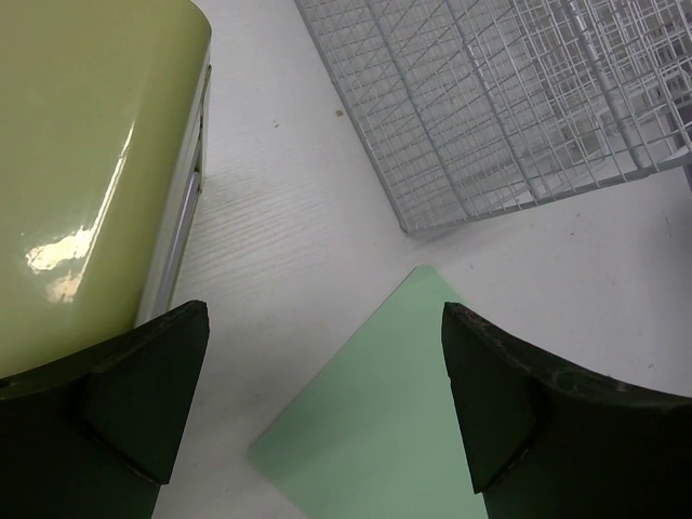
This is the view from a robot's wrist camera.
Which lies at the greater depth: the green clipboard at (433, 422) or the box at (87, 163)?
The green clipboard.
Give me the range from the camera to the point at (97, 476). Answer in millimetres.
Approximately 83 millimetres.
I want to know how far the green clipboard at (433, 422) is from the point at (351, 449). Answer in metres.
Approximately 0.076 metres.
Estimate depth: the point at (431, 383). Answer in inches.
Approximately 14.6 inches.
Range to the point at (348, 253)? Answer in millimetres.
Approximately 355 millimetres.
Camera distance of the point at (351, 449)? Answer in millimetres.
Approximately 345 millimetres.
